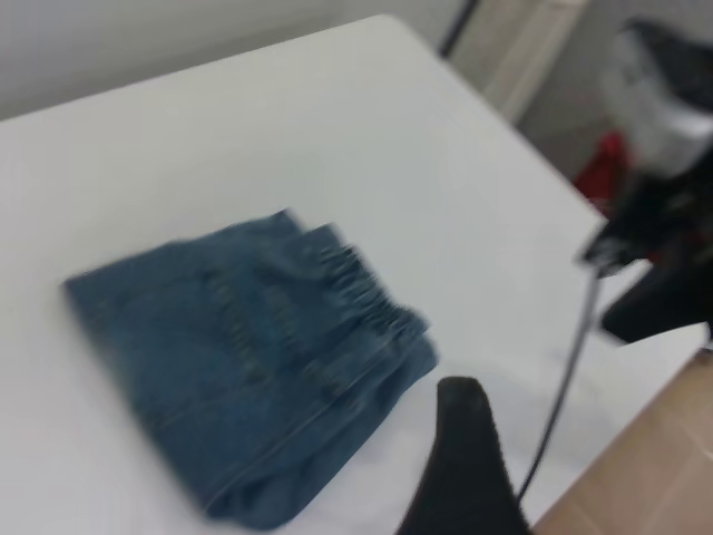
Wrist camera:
Q1. So how far away from us is the pants in this picture? No need to be exact.
A1. 597 mm

Q2. Would a 600 mm slot accommodate the pants widthwise? Reply YES or NO.
A2. YES

